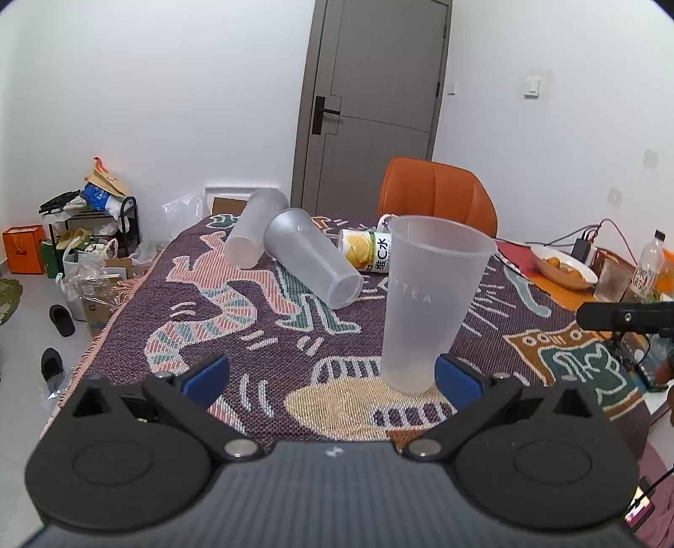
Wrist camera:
- What's the length of the vector from the woven patterned tablecloth @ x=269, y=329 to point x=422, y=101, in centimetres? Leave out the unit. It may not be in the frame, in which case answer skip.
= 187.9
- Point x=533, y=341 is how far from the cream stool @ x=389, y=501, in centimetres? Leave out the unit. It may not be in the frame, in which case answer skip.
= skip
- how far away is the frosted plastic cup @ x=427, y=303 from the camera in this shot
Give it in centimetres. Leave out the unit. It may not be in the frame, in which case answer skip.
= 21.6
